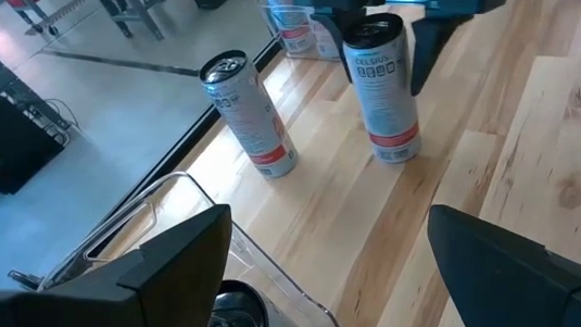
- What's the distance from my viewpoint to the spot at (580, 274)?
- 62 millimeters
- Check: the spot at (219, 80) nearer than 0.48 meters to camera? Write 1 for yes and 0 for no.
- 1
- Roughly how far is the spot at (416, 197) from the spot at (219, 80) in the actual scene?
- 233 millimeters
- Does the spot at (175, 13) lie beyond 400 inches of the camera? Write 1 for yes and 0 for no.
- 0
